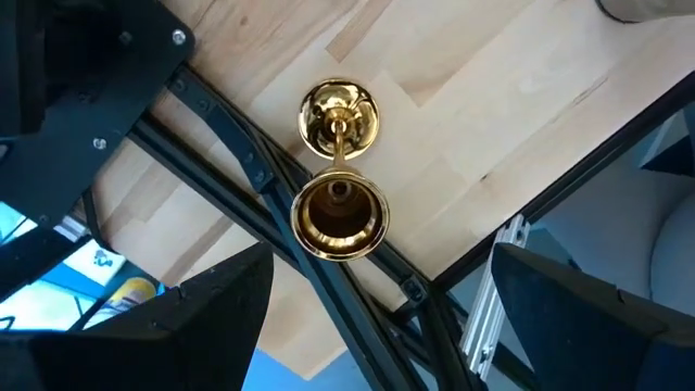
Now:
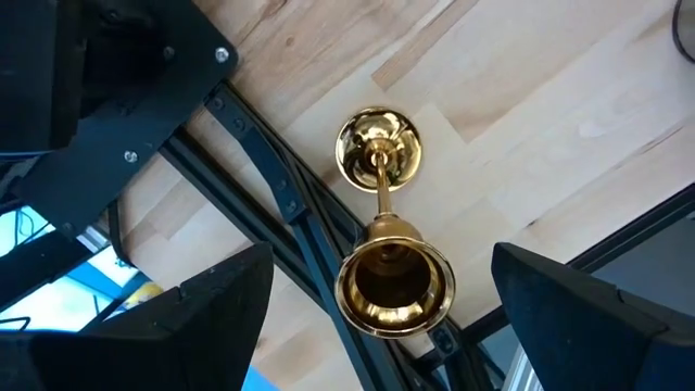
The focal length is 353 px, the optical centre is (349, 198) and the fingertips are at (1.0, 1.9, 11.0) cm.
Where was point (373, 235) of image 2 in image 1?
[322, 173]
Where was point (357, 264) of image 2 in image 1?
[310, 199]
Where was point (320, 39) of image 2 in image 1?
[273, 17]
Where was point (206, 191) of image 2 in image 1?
[179, 172]
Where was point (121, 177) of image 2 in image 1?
[91, 165]
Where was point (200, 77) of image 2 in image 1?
[159, 60]
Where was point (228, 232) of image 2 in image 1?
[204, 210]
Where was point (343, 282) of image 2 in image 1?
[298, 212]
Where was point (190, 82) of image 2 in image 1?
[150, 65]
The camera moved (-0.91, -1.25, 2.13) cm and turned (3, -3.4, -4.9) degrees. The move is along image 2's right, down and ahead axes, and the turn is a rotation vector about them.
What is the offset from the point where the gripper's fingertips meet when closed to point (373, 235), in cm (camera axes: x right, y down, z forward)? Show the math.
Same point in image 1: (322, 173)
Lens distortion: small
Corrected for the turn = (322, 173) rotated by (-3, 3.4, 4.9) degrees = (344, 190)
Shift in y = 190 - 235 = -45 px
Pixels from centre = 190 - 198 = -8 px
Depth = (focal length × move down - pixels from centre × move ahead) / shift = (353 × (-1.25) - (-8) × 2.13) / (-45) = (-441.25 - (-17.04)) / (-45) = -424.21 / (-45) = 9.4 cm
Right of the camera = (x - centre x) × depth / focal length = (373 - 349) × 9.4 / 353 = 0.6 cm
Down from the camera = (y - centre y) × depth / focal length = (235 - 198) × 9.4 / 353 = 1.0 cm
Offset = (right, down, depth) - fingertips = (0.6, 1.0, 9.4) - (1.0, 1.9, 11.0) = (-0.4, -0.9, -1.6) cm
Between the fingers? maybe
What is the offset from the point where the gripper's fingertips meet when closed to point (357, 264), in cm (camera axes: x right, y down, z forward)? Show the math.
Same point in image 1: (310, 199)
Lens distortion: small
Corrected for the turn = (310, 199) rotated by (-3, 3.4, 4.9) degrees = (330, 215)
Shift in y = 215 - 264 = -49 px
Pixels from centre = 215 - 198 = 17 px
Depth = (focal length × move down - pixels from centre × move ahead) / shift = (353 × (-1.25) - 17 × 2.13) / (-49) = (-441.25 - 36.21) / (-49) = -477.46 / (-49) = 9.7 cm
Right of the camera = (x - centre x) × depth / focal length = (357 - 349) × 9.7 / 353 = 0.2 cm
Down from the camera = (y - centre y) × depth / focal length = (264 - 198) × 9.7 / 353 = 1.8 cm
Offset = (right, down, depth) - fingertips = (0.2, 1.8, 9.7) - (1.0, 1.9, 11.0) = (-0.8, -0.1, -1.3) cm
Between the fingers? yes
